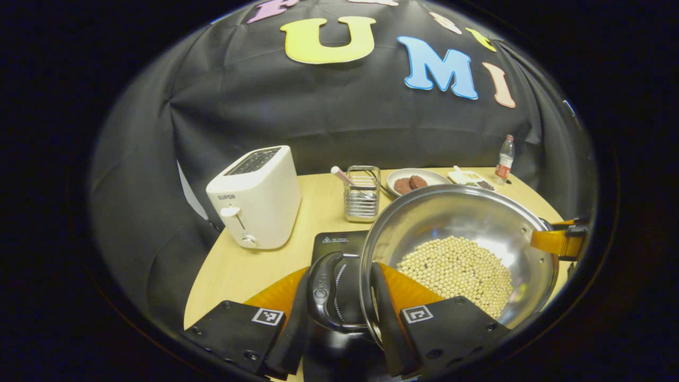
Query: Tell me if the spot at <400, 291> is nearer to the camera than 5 in.
Result: yes
Query: Farther one, the spot at <315, 193> or the spot at <418, 223>?
Result: Comparing the spot at <418, 223> and the spot at <315, 193>, the more distant object is the spot at <315, 193>.
Query: What distance is the spot at <402, 238> from the camera at?
Result: In camera coordinates, the spot at <402, 238> has a depth of 8.0 in.
Query: Tell me how far into the scene the spot at <270, 174> sits, measured from the camera.
Result: The spot at <270, 174> sits 11.1 in from the camera.
